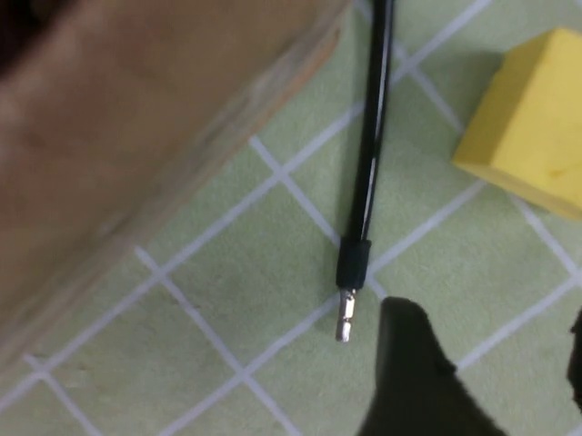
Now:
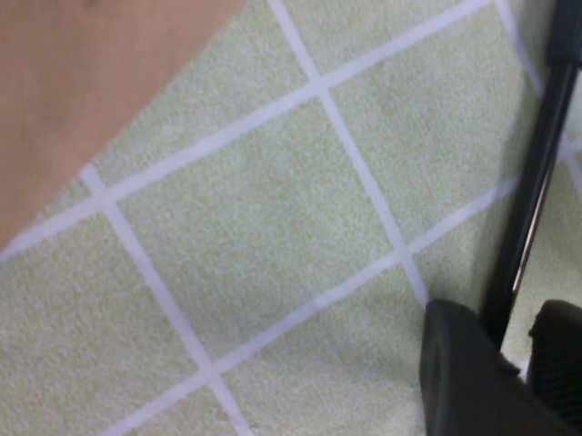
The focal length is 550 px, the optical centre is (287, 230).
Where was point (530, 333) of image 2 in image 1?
on the gripper
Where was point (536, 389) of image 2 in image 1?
on the gripper
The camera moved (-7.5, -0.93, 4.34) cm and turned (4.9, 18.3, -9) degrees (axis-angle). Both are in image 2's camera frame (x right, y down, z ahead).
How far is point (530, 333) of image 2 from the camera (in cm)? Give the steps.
Match in image 1: it moves with the camera, so can't triangulate
Estimated depth ≈ 12.2 cm
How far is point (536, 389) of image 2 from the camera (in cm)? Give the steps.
Match in image 1: it moves with the camera, so can't triangulate
Estimated depth ≈ 11.2 cm
